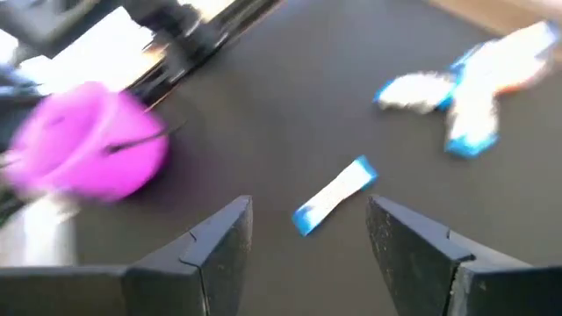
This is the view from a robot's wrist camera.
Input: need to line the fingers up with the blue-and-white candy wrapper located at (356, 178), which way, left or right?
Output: right
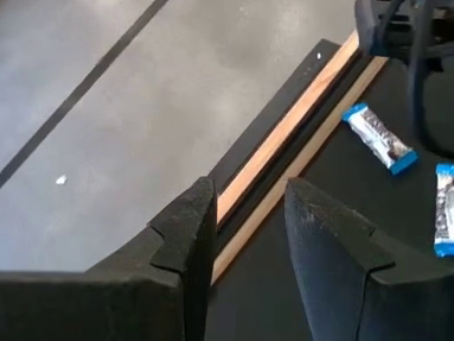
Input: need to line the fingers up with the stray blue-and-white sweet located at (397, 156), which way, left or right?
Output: right
